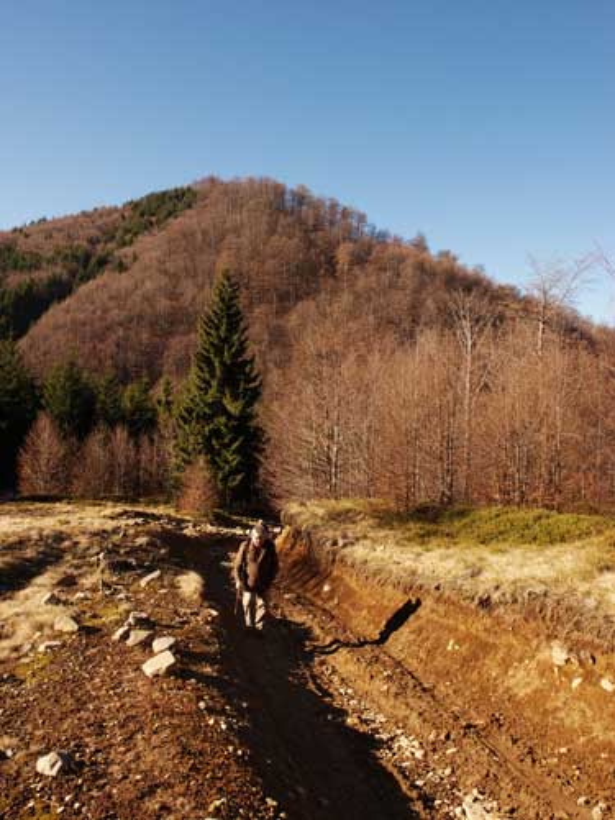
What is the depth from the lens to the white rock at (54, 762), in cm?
517.2
